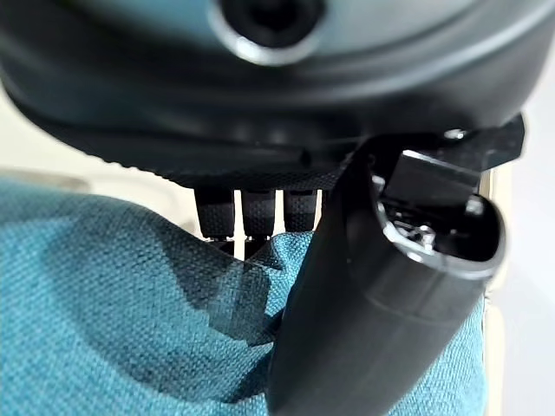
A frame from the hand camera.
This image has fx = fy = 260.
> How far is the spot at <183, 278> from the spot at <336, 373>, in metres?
Around 0.058 metres.
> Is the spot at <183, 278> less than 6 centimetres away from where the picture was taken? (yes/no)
no
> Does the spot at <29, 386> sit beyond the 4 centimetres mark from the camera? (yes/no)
yes
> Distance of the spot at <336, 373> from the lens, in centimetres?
It's roughly 7.6 centimetres from the lens.
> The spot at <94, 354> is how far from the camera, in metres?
Roughly 0.081 metres.
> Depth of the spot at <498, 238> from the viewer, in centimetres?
6.2 centimetres, roughly.
